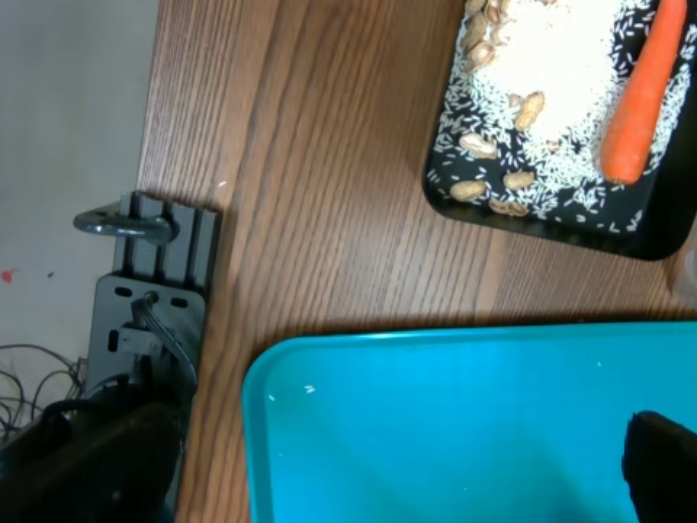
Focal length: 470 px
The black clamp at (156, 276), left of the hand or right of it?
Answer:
Hmm, left.
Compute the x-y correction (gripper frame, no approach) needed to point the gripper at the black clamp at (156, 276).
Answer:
You'd move 6.3 inches to the left and 2.8 inches down.
